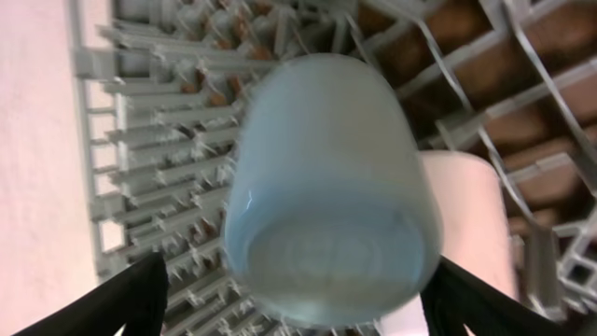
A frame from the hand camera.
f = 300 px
Q: Is the light-blue cup at column 332, row 231 left or right of the gripper, and by how much in millimetres?
A: 10mm right
Q: How far up or down in the gripper frame must the TCP shift to be aligned with the light-blue cup at column 332, row 231?
A: 24mm up B: 24mm down
A: A: 24mm up
Q: How far does the camera sit from the light-blue cup at column 332, row 231?
A: 77mm B: 130mm
A: A: 77mm
